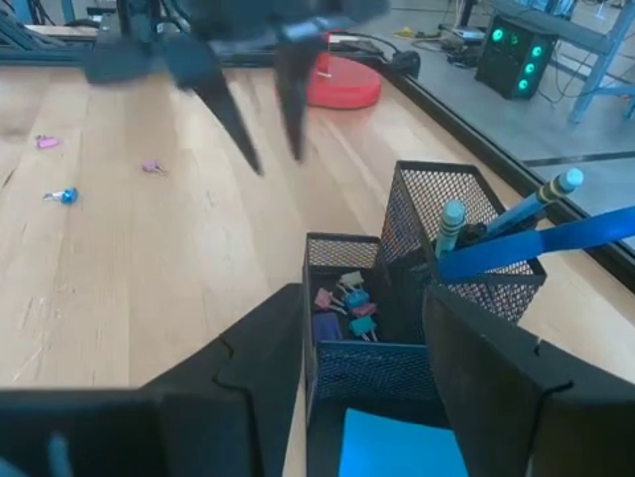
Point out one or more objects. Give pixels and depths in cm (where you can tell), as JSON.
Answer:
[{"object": "organizer", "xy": [414, 285]}, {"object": "scissors", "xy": [540, 239], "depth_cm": 17.3}, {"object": "pencil", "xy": [450, 228], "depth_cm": 20.6}]

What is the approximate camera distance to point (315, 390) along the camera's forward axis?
23.5 cm

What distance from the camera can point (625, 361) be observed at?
291 millimetres

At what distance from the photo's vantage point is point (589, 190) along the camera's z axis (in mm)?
2316

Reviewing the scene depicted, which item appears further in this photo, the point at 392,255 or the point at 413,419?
the point at 392,255

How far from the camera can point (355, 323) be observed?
0.292 metres

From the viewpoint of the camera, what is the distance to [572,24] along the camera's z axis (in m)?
2.956

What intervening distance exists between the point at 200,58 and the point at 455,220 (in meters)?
0.172

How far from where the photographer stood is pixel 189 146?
45.9 cm

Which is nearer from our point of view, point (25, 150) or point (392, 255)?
point (392, 255)

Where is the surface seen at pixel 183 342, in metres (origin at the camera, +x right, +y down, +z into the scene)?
(-0.083, 0.064, 0.269)

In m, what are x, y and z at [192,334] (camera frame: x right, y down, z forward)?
(-0.079, 0.060, 0.274)

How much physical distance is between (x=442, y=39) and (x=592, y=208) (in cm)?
256.7

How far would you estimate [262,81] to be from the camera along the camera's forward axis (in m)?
0.627

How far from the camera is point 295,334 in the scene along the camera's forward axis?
3.45 inches

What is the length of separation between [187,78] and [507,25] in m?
3.626

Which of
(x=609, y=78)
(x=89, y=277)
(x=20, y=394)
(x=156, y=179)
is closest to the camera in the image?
(x=20, y=394)

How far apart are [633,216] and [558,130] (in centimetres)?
326.5
